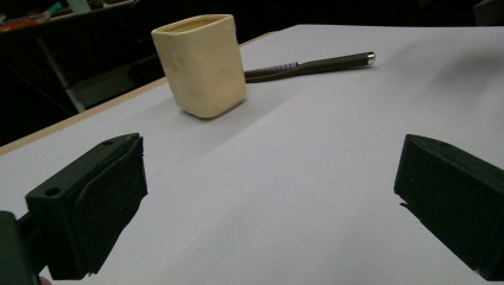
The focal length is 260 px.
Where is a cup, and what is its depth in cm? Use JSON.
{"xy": [195, 42], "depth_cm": 27.7}
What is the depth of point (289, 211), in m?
0.20
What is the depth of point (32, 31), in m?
0.85
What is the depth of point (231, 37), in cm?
30.1
